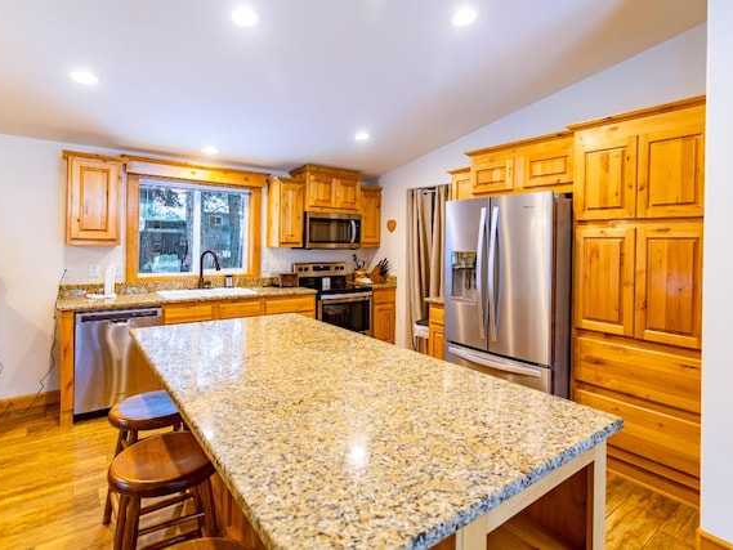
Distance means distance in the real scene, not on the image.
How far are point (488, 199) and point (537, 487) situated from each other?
2317 mm

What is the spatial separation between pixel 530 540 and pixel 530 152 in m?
2.62

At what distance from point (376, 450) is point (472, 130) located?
12.3 feet

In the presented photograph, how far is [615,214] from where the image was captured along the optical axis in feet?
8.30

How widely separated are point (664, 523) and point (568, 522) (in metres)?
1.44

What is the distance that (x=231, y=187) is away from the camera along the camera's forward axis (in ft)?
14.1

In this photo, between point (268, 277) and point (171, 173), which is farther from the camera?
point (268, 277)

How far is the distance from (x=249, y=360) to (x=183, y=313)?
214 centimetres

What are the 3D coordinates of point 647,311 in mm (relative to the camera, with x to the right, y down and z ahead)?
(1593, 204, 2411)

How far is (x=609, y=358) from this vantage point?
2590 millimetres

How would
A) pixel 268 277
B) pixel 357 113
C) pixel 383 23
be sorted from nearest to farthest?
pixel 383 23 < pixel 357 113 < pixel 268 277

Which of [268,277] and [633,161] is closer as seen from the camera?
[633,161]

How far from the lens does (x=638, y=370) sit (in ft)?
8.07

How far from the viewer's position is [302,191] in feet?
14.5

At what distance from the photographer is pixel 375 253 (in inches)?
209

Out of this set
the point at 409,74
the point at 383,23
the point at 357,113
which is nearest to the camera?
the point at 383,23

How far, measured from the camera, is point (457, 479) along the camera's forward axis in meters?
0.79

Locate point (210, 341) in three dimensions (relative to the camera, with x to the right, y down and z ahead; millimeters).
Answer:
(-708, 304, 1872)

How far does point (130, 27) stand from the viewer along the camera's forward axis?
2.09 meters

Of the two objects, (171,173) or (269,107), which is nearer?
(269,107)

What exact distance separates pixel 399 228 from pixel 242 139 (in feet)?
6.87

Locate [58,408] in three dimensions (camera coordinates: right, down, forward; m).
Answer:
(-2.52, 1.09, 3.34)

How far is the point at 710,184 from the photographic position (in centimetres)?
183
